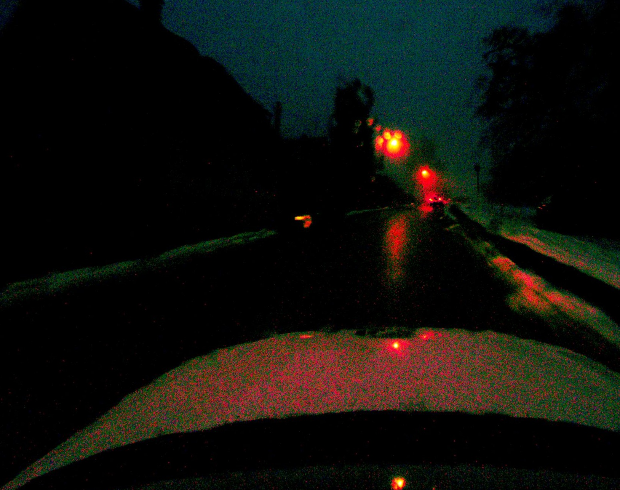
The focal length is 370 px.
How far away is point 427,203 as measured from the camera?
44.6 metres

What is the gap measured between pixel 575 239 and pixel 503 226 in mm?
3778

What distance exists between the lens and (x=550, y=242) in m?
7.68

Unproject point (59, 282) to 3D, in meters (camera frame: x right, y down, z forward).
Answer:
(-4.02, 0.52, 7.22)

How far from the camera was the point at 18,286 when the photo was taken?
22.3 ft

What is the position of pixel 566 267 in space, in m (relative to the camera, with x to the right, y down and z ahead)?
(4.43, 0.42, 5.78)

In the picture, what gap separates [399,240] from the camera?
10938 millimetres

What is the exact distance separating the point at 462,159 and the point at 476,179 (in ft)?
3.69

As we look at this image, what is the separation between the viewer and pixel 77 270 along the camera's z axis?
25.9 feet

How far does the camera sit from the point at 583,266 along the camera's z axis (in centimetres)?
560

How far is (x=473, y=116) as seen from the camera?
11.6 metres

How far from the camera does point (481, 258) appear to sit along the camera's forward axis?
7.23 metres

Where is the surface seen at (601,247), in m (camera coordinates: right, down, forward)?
(5.94, 0.11, 6.66)

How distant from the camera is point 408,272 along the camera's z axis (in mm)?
6936

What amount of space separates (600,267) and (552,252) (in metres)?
1.67
